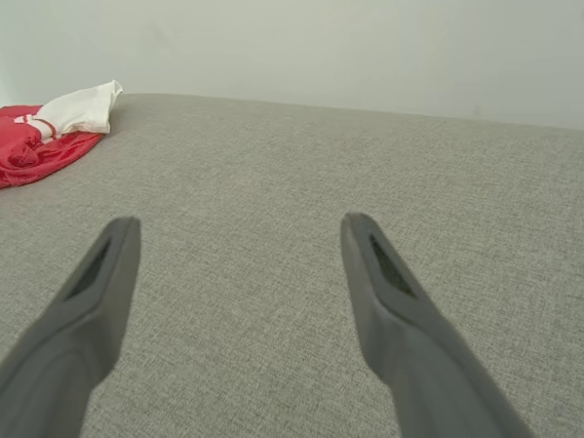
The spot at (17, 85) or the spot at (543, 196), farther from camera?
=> spot at (17, 85)
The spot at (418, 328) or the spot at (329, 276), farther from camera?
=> spot at (329, 276)
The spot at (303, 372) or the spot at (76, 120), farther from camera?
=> spot at (76, 120)
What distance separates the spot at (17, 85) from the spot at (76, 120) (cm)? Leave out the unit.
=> 75.8
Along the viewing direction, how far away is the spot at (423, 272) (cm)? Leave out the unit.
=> 22.7
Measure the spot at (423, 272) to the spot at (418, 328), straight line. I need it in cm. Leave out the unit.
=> 14.9
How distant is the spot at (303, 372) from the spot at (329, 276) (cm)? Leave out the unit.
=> 5.3
